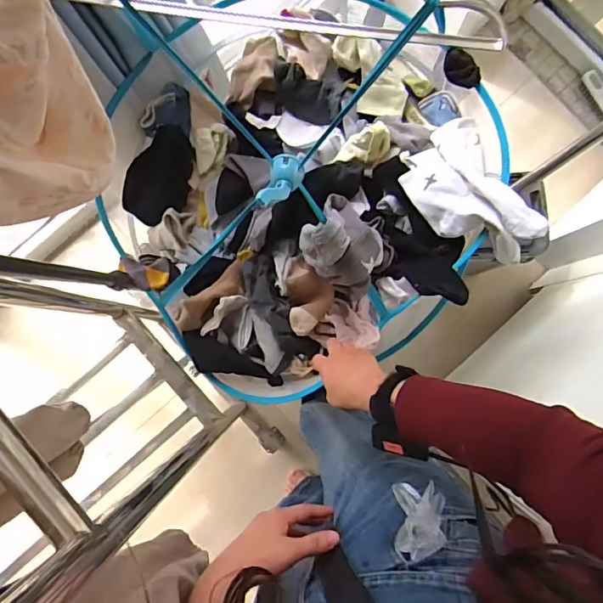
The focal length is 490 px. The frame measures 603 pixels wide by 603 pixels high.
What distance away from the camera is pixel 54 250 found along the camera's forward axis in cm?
137.2

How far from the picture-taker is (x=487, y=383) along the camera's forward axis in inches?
37.78

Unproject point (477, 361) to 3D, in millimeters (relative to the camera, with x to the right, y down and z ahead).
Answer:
(411, 140, 1131)

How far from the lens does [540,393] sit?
0.758 metres

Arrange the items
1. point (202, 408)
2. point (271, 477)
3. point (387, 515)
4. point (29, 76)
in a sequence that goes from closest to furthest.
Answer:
1. point (29, 76)
2. point (387, 515)
3. point (202, 408)
4. point (271, 477)

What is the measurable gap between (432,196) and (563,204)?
2.918 ft

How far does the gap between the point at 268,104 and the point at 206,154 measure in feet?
0.436

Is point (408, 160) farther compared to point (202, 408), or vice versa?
point (202, 408)

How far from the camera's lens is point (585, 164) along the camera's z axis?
132.1 centimetres

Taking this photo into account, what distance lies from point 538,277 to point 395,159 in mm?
827

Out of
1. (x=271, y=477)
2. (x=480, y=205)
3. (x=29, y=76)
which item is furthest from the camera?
(x=271, y=477)

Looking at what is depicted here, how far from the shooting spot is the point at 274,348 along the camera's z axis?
75.2 centimetres

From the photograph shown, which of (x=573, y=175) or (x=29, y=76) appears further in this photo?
(x=573, y=175)

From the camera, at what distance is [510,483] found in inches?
14.39

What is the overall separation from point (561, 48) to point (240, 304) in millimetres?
1292

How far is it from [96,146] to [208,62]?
2.163 feet

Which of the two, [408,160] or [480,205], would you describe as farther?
[408,160]

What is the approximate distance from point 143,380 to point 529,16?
1.460m

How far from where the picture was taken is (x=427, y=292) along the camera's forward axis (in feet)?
2.184

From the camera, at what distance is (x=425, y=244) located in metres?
0.744

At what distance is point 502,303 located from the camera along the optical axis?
134.5 cm

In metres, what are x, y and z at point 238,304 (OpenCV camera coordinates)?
(-0.100, 0.005, 0.769)

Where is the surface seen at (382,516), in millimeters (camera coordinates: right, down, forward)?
(82, 218, 492)
